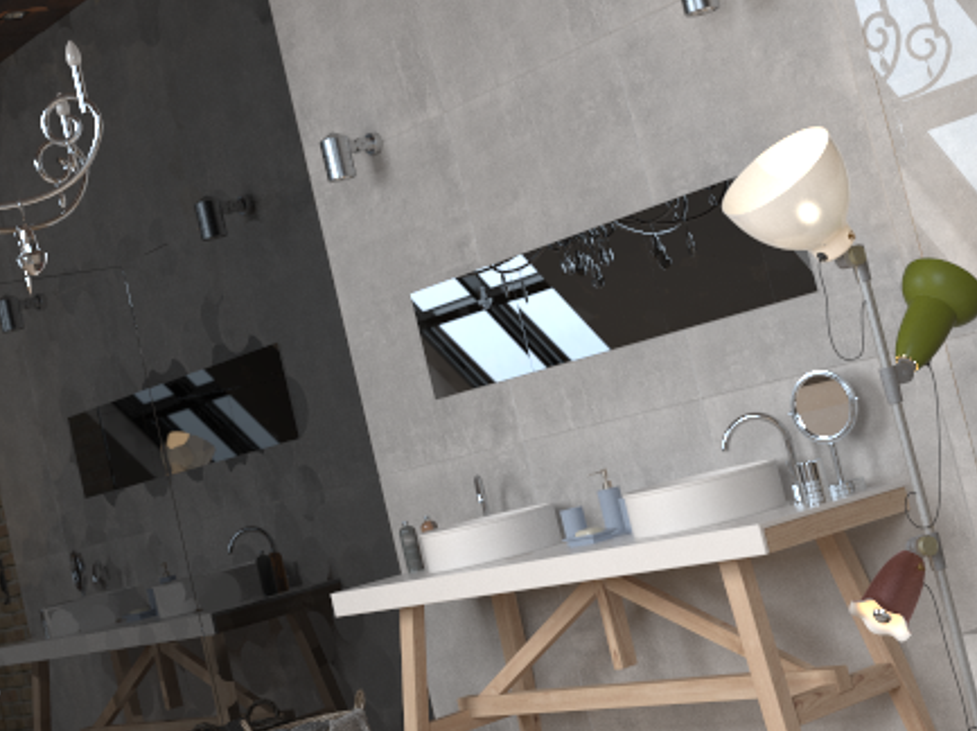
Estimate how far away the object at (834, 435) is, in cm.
538.8
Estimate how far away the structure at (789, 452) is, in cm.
554.0
